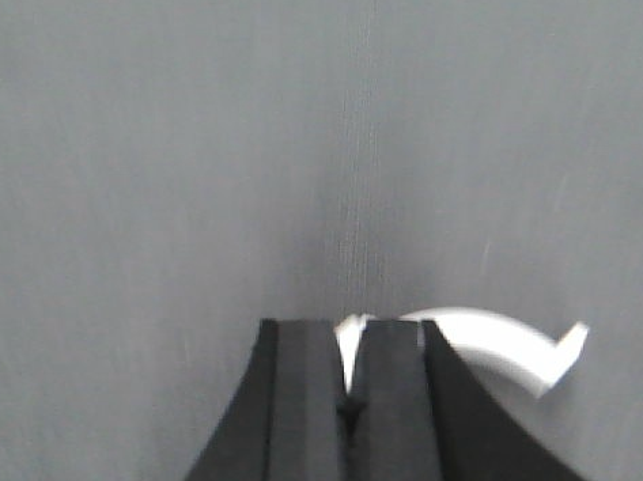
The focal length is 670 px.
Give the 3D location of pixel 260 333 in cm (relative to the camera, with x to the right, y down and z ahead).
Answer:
(-1.0, 1.5, 10.8)

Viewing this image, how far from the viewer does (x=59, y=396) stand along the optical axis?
1.030 ft

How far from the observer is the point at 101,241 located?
0.346 m

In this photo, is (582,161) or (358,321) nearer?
(358,321)

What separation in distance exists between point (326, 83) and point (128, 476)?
224 mm

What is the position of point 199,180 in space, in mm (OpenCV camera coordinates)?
(-65, -32, 358)

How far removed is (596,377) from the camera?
0.303 metres

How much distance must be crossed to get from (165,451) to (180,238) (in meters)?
0.101

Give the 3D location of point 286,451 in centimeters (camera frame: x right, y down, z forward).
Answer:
(-0.4, 2.5, 8.3)

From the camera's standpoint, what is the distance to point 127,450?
0.990 ft

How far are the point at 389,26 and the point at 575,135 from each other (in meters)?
0.128

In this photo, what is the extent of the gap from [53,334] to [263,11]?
0.221 metres

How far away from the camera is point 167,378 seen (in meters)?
0.314

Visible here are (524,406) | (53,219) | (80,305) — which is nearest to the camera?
(524,406)

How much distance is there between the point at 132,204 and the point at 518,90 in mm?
220

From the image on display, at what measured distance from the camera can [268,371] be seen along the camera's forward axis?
0.324ft

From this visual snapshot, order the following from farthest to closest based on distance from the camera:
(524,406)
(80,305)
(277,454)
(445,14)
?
1. (445,14)
2. (80,305)
3. (524,406)
4. (277,454)

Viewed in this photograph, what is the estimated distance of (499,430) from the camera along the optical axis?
84 millimetres

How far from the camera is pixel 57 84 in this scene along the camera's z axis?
1.286ft

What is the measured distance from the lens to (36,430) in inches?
12.14

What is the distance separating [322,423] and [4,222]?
31.4 cm

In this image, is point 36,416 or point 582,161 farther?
point 582,161
